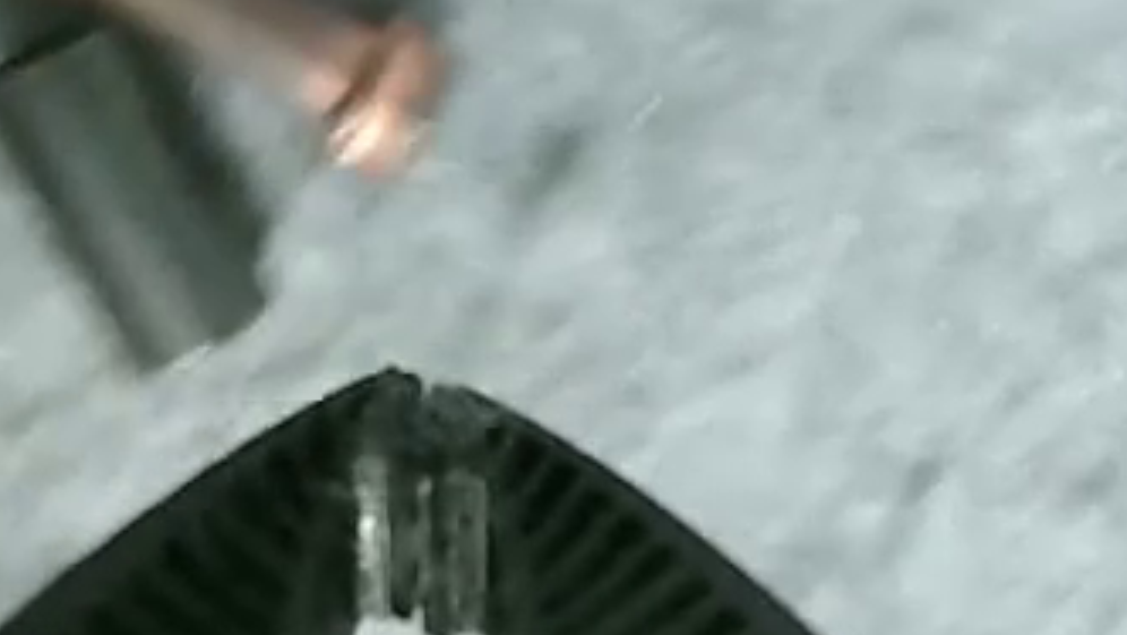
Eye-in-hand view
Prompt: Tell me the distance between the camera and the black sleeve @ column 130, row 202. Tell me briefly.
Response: 0.151 metres.

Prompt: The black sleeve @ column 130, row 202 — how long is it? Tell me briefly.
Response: 0.035 metres end to end.

